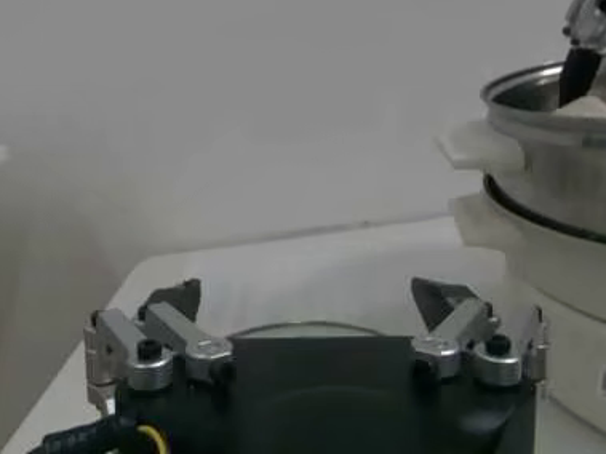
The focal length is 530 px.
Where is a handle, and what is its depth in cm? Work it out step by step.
Pixel: (475, 147)
Endpoints: (440, 147), (520, 147)
Span in pixels = 520 - 440 = 80 px
Physical span ~ 5.4 cm
Depth = focal length * physical span / span in pixels = 530 * 5.4 / 80 = 35.8 cm
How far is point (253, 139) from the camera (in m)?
0.73
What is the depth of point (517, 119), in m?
0.33
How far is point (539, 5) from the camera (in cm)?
66.1
